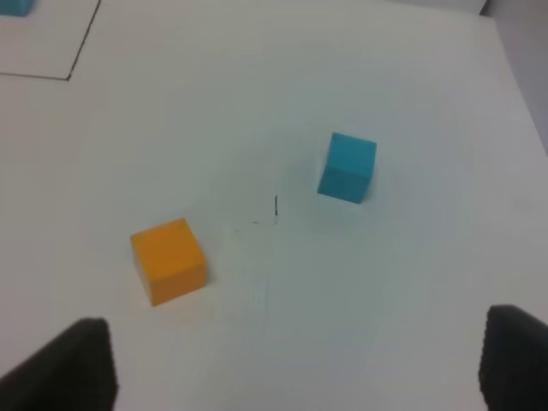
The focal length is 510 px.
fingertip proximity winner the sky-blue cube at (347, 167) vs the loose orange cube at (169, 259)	The loose orange cube.
